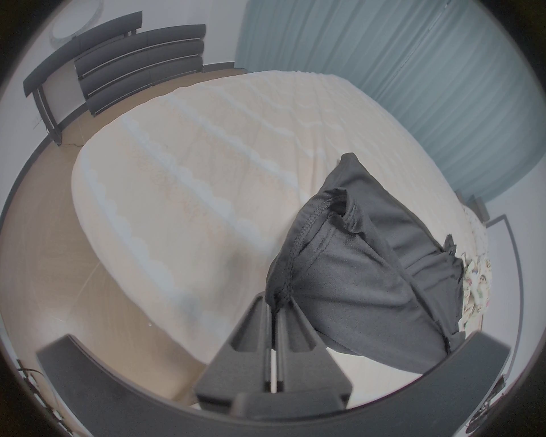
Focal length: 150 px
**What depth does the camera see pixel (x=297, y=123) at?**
23.1 cm.

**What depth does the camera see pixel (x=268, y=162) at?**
17.0 cm.

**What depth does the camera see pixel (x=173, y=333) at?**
8.4 cm.

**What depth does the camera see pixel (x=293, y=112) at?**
24.5 cm.

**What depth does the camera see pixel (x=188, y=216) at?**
11.8 cm.

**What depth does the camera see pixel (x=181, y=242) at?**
10.8 cm.

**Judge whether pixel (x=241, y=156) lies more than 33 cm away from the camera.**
No.

